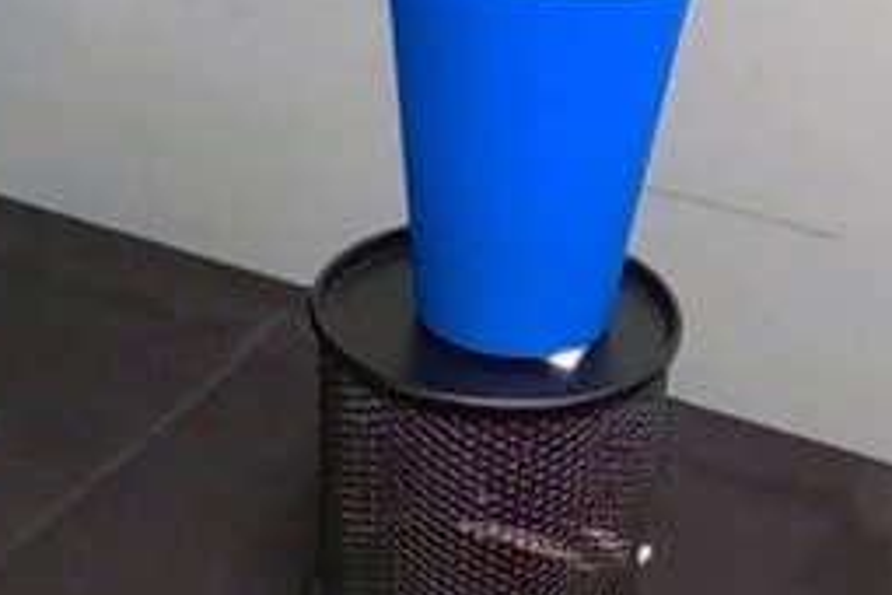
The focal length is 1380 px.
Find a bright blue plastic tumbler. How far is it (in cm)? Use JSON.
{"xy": [540, 29], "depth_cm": 25.0}
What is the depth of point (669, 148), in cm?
72.6
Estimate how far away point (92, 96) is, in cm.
88.7
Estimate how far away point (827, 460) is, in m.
0.443
